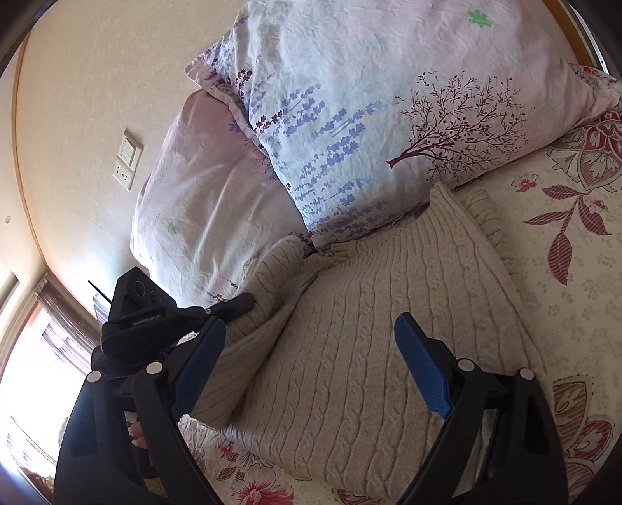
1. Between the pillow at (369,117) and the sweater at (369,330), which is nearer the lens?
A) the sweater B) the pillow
A
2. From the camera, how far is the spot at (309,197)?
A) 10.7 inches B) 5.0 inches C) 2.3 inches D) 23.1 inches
A
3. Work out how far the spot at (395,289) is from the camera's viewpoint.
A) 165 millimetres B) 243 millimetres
A
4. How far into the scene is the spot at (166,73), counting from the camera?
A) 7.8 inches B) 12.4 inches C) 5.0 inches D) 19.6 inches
B
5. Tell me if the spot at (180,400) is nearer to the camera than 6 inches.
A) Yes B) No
A
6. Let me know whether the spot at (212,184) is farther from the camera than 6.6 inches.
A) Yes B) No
A
